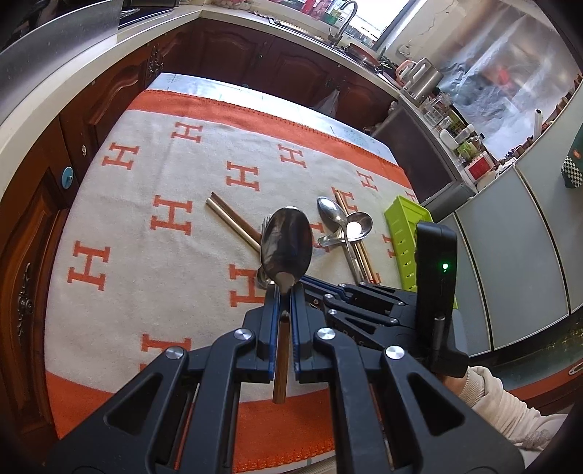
1. How much distance lies between pixel <305, 97> and pixel <385, 252>, point to point? I need it in inches.
37.5 inches.
2. What is the depth value of pixel <450, 197>? I need it in inches.
28.4 inches.
3. Which object has the greater depth, pixel <385, 252> or pixel <305, 97>?
Pixel <305, 97>.
4. what's the real distance pixel <104, 276> to pixel <201, 362>
I need it in inches.
6.6 inches.
